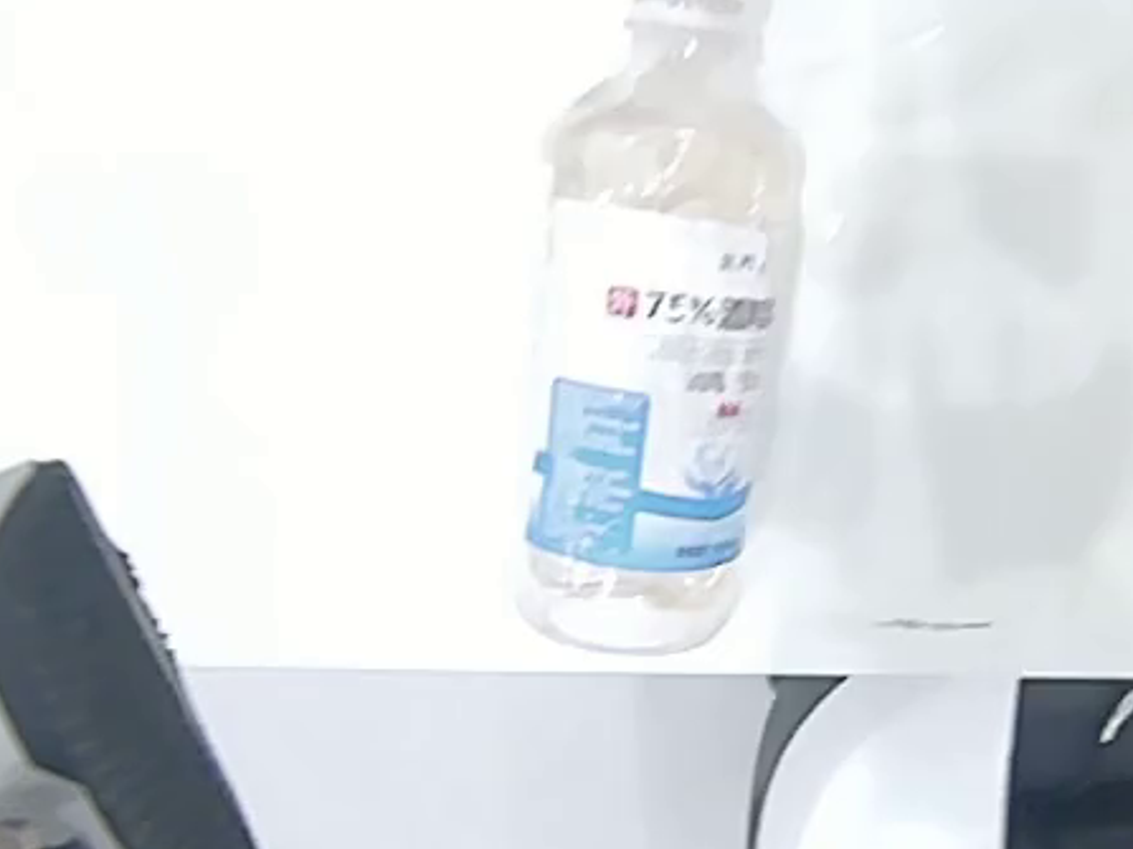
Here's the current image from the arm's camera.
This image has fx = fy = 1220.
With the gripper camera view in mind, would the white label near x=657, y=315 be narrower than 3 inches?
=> Yes.
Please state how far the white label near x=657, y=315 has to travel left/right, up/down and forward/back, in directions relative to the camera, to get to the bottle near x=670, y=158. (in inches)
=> 0.1 inches to the right, 1.5 inches up, 0.1 inches back.
